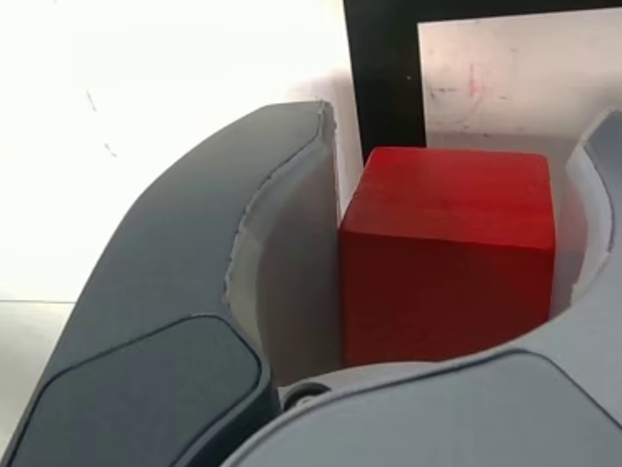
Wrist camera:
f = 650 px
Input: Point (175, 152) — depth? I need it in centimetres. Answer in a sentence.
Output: Relative to the camera, point (175, 152) sits at a depth of 19.4 cm.
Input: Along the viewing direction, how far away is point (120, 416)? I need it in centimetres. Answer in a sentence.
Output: Point (120, 416) appears at a camera distance of 6.8 cm.
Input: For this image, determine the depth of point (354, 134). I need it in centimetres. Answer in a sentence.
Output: The distance from the camera to point (354, 134) is 17.8 cm.
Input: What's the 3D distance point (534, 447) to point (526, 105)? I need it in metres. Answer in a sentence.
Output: The real-world distance between point (534, 447) and point (526, 105) is approximately 0.125 m.
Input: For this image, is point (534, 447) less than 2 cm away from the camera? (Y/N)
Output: N
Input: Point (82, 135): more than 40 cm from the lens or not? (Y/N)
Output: N
